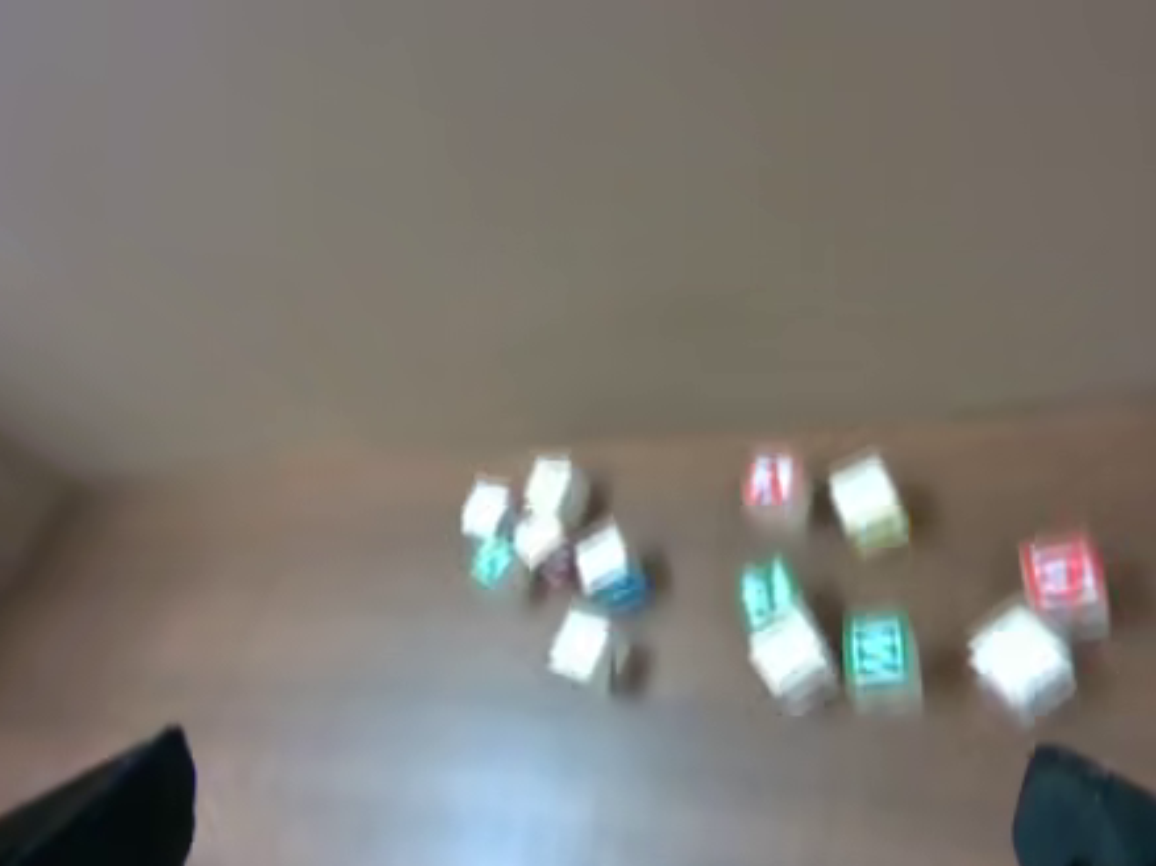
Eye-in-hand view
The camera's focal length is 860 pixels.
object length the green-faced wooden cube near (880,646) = 4.9cm
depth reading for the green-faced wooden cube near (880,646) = 39.5cm
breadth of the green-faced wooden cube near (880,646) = 3.1cm
